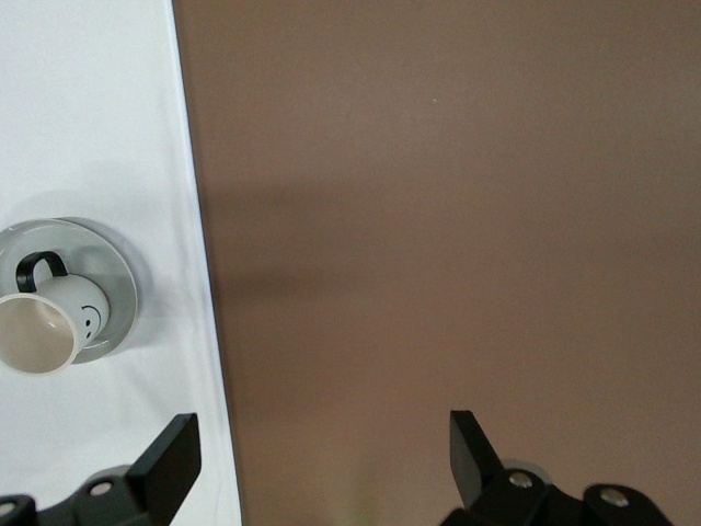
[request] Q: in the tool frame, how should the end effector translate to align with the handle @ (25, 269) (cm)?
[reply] Left 33.4 centimetres, up 2.2 centimetres
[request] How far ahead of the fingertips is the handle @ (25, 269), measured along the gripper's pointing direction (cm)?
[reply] Approx. 29.0 centimetres
